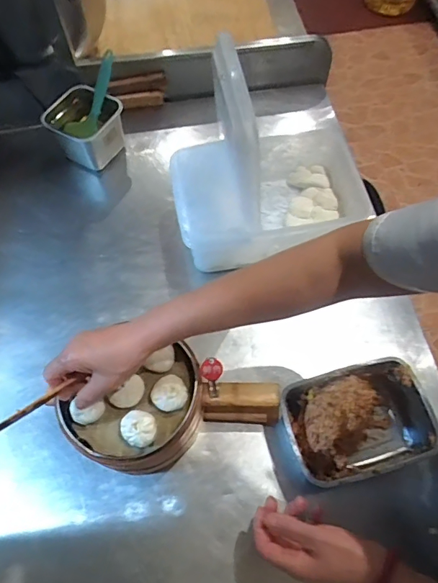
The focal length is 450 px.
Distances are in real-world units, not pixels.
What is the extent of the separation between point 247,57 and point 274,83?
3.36 inches

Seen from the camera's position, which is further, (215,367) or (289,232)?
(289,232)

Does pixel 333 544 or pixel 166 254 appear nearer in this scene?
pixel 333 544

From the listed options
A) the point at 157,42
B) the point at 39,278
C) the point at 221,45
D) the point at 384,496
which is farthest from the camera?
the point at 157,42

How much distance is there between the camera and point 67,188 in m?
0.851

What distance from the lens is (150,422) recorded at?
527mm

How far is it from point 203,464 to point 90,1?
2.861 ft

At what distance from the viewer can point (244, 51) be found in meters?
0.880

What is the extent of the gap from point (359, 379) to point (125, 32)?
975 mm

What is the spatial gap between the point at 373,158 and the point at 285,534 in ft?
5.752

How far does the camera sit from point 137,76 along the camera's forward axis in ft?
2.908

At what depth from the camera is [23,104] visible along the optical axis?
904 mm

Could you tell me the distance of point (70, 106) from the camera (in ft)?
2.746

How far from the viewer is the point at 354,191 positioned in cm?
73.9

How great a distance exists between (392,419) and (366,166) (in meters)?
1.504

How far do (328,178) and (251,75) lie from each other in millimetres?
310

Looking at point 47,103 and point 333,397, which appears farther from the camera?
point 47,103

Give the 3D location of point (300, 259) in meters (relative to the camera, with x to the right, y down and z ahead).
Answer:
(0.080, -0.031, 0.436)

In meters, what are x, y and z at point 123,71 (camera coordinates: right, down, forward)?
(-0.188, -0.434, 0.883)

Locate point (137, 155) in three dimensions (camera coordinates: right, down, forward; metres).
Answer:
(-0.157, -0.264, 0.866)

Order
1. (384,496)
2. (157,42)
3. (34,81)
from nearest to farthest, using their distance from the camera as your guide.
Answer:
(384,496) < (34,81) < (157,42)

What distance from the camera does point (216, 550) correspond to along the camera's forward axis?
1.868 ft

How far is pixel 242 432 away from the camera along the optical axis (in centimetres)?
62.6
